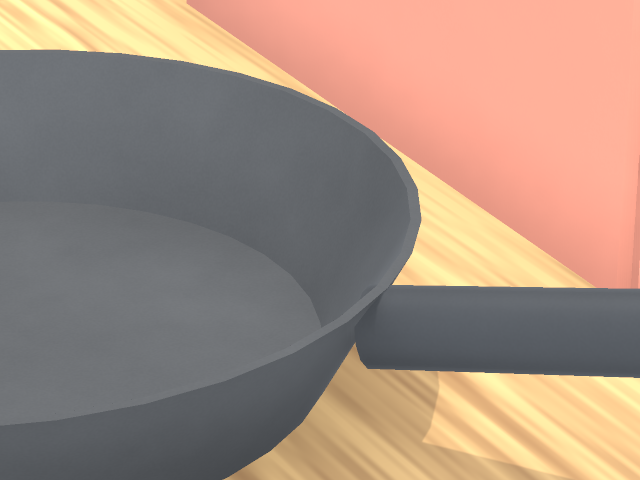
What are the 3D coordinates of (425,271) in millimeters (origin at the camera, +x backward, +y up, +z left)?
(-686, -9, -32)

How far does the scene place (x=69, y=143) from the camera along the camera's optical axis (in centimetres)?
72.3

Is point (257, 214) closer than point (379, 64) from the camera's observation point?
Yes

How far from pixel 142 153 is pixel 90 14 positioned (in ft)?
0.608

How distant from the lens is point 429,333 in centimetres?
56.5

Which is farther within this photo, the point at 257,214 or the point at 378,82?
the point at 378,82

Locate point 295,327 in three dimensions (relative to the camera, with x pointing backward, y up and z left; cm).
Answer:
(-64.5, -2.5, 0.7)

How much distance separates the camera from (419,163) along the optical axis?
75.8 centimetres

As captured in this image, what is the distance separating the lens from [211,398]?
537 millimetres

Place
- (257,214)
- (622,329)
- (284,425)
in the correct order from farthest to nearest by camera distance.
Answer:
(257,214) > (284,425) > (622,329)

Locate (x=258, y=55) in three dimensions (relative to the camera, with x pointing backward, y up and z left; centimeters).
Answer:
(-84.9, 6.9, 2.3)

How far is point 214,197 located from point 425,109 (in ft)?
0.277

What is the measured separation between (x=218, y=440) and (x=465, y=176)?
0.201m

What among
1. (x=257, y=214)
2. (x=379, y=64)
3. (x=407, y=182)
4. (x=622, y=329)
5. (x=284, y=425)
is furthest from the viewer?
(x=379, y=64)

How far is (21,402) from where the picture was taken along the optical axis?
60.7 cm

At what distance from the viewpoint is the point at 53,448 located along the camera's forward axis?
52.6cm

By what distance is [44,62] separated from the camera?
28.58 inches

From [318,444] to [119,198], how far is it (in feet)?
0.504

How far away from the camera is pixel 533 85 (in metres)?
0.684

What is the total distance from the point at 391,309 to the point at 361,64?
223 millimetres

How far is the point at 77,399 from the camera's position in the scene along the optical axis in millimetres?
608

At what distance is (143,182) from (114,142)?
1.6cm
